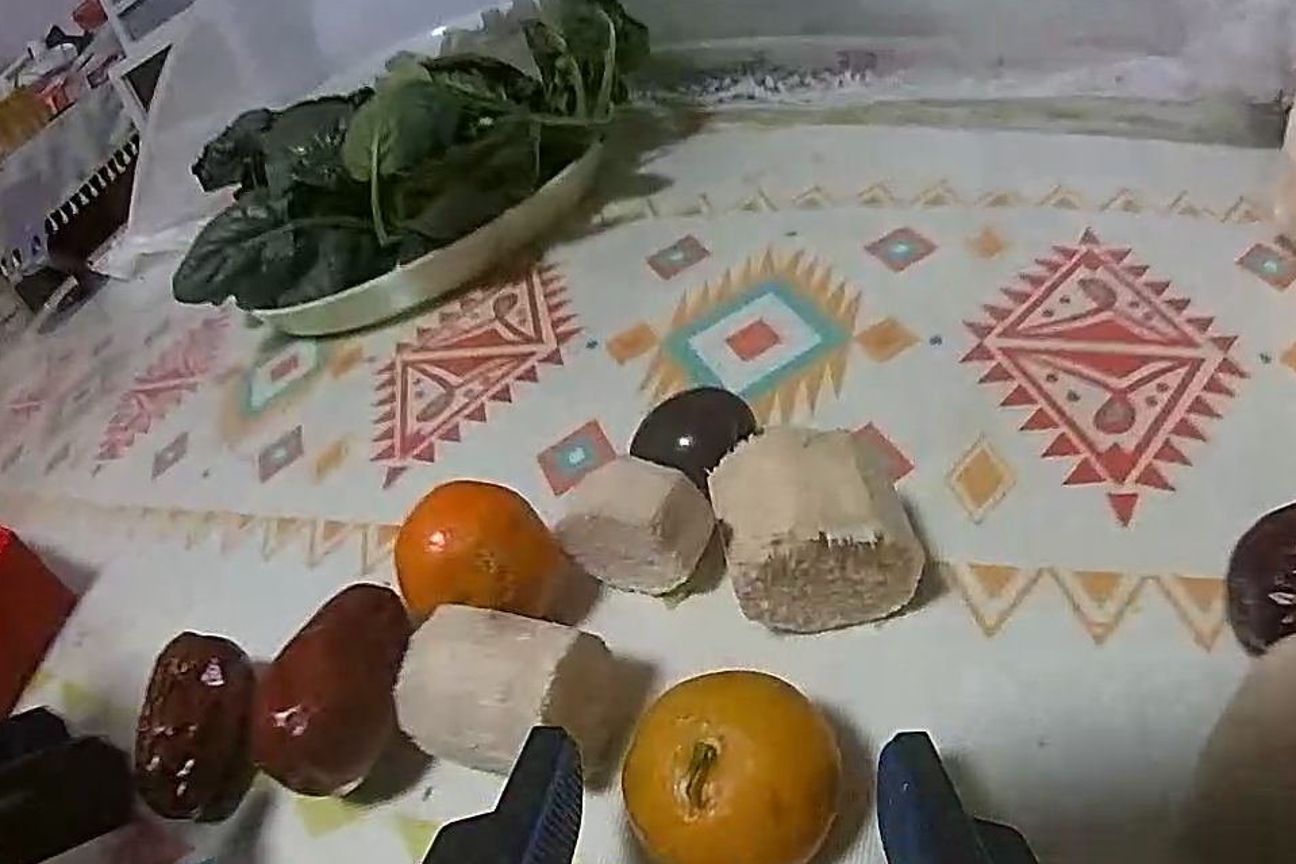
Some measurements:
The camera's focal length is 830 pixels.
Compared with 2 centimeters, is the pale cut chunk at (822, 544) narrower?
No
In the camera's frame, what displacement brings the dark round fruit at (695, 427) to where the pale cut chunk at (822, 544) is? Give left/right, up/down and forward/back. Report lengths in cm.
right by 2, down by 2, back by 3
